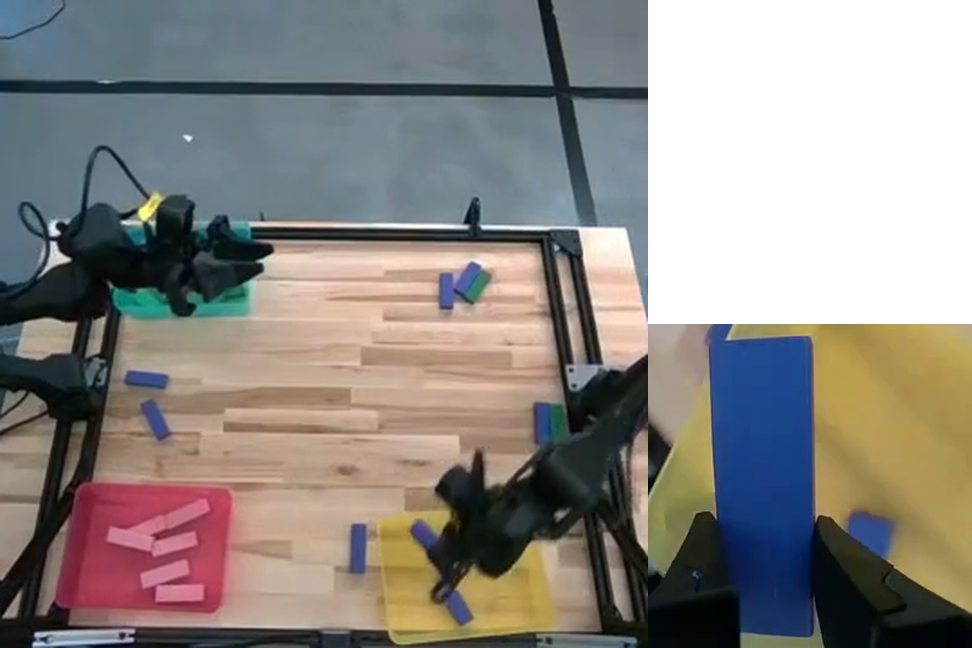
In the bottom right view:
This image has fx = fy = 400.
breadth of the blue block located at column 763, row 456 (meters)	0.02
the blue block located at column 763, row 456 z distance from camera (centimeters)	9
